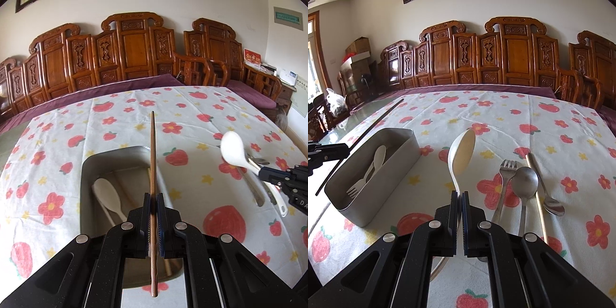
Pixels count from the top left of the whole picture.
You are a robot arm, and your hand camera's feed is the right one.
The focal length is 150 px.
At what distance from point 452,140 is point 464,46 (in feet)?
3.89

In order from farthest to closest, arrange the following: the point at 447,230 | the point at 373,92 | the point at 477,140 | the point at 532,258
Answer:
the point at 373,92 → the point at 477,140 → the point at 447,230 → the point at 532,258

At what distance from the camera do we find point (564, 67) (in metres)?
0.80

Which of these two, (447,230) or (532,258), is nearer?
(532,258)

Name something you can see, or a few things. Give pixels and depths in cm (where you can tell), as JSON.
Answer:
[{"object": "large metal spoon", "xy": [524, 182], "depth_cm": 20.0}, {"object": "small metal spoon", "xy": [552, 206], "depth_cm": 16.3}, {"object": "light wooden chopstick", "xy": [537, 192], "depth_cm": 19.0}, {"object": "metal fork", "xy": [504, 179], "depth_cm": 20.6}, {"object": "strawberry-and-flower tablecloth", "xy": [578, 166], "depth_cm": 21.6}, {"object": "box", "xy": [404, 139]}]

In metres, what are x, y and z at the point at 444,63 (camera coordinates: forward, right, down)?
(1.201, -0.157, -0.861)

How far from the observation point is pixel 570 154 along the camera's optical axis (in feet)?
0.80

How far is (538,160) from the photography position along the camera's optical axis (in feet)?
0.80

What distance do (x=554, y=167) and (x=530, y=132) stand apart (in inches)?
4.56

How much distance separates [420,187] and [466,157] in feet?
0.38

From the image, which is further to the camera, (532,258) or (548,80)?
(548,80)

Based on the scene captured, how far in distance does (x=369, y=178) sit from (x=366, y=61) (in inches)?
82.42

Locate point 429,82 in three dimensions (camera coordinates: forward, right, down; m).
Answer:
(1.354, -0.337, -0.740)

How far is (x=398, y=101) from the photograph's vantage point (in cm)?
68.8

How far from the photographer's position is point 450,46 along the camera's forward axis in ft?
3.59

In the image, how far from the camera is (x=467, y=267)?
5.12 inches

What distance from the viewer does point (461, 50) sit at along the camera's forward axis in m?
1.08

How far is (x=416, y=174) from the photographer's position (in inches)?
10.13
